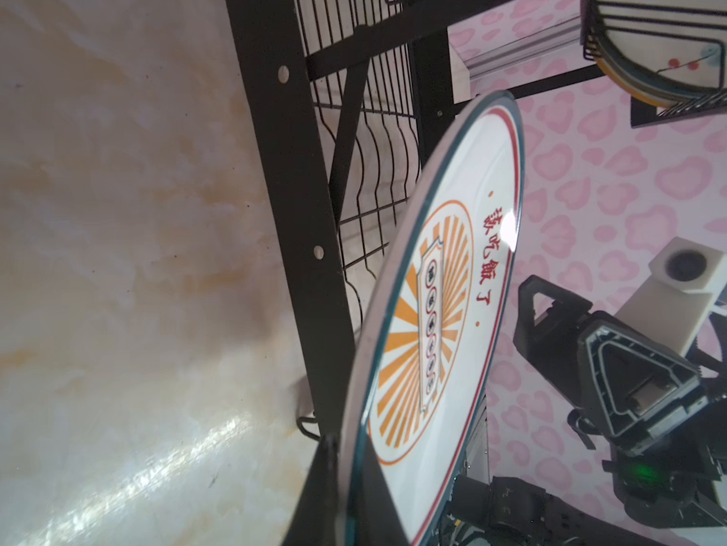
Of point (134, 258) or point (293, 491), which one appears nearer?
point (134, 258)

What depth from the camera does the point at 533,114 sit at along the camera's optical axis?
718 millimetres

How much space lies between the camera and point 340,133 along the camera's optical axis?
17.2 centimetres

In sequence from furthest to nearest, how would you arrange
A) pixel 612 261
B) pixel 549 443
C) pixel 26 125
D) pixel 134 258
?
pixel 549 443 > pixel 612 261 > pixel 134 258 > pixel 26 125

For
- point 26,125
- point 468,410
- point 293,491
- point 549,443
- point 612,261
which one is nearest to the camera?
point 26,125

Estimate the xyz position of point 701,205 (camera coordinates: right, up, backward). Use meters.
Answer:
(0.605, 0.113, -0.609)

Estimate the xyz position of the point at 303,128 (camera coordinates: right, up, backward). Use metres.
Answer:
(-0.034, 0.076, -0.175)

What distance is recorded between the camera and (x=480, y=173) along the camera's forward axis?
0.466 ft

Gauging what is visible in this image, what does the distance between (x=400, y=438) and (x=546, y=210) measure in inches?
28.81

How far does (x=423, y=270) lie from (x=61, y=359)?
0.540ft

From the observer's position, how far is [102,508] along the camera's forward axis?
0.484 ft

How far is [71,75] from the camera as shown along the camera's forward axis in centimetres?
13.7

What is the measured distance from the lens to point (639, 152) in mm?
639

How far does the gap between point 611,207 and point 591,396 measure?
1.997ft

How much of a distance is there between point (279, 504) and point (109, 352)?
0.175 meters

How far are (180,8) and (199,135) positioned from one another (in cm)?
6.8

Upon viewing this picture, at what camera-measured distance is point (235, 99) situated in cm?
21.2

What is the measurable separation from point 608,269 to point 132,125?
32.34 inches

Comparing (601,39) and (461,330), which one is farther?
(601,39)

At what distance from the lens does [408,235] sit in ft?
0.252

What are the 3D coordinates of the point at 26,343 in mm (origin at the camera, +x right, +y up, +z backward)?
(-144, -28, -125)

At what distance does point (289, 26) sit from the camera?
162 mm

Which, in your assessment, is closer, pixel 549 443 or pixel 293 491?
pixel 293 491
